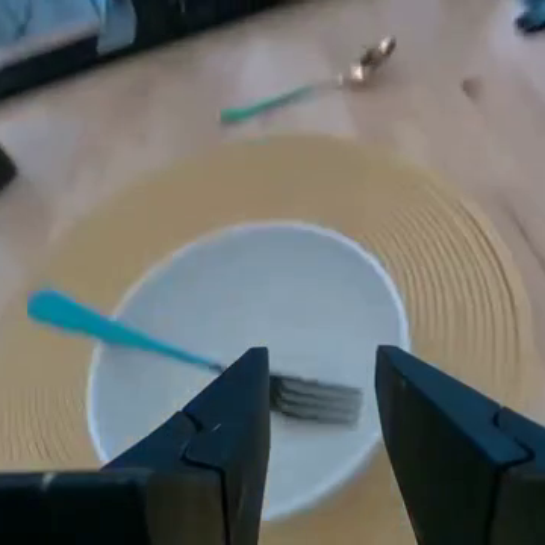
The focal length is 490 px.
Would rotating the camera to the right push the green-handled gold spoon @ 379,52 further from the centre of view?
No.

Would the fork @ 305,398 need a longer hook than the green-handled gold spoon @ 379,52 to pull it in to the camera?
No.

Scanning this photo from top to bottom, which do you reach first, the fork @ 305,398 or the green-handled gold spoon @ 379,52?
The green-handled gold spoon.

